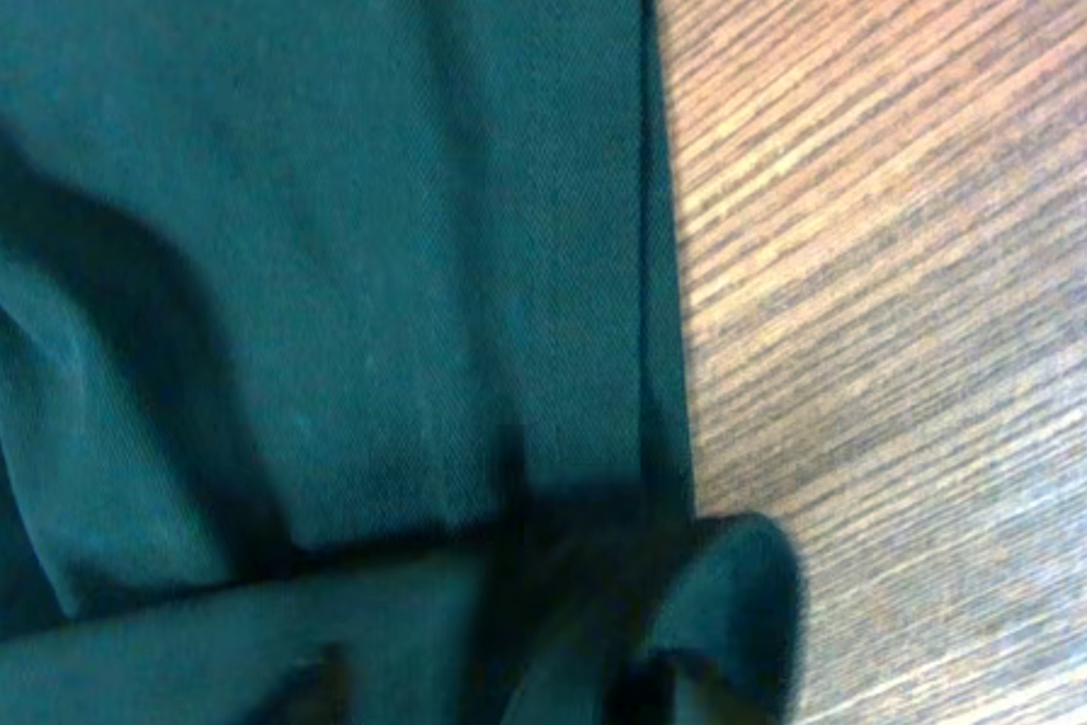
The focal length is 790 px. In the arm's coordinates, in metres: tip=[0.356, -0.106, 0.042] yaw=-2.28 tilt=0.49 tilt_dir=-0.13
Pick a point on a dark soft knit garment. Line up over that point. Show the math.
Dark soft knit garment: pixel (229, 551)
Going straight down, the gripper lands at: (593, 580)
Gap right in the image ≈ -0.074 m
Gap up in the image ≈ 0.001 m
Image right, in the arm's axes = (cos(yaw), sin(yaw)) = (cos(-2.28), sin(-2.28)) = (-0.651, -0.759)
Image up, in the arm's axes = (-sin(yaw), cos(yaw)) = (0.759, -0.651)
Move = gap right · image right + gap up · image up = -0.074 · (-0.651, -0.759) + 0.001 · (0.759, -0.651) = (0.049, 0.056) m
Target = tip + move = (0.356, -0.106) + (0.049, 0.056) = (0.405, -0.050) m
Length of the move = √(0.049² + 0.056²) = 0.074 m
Lined up already (within 0.02 m)? 0.074 ≥ 0.02, so no
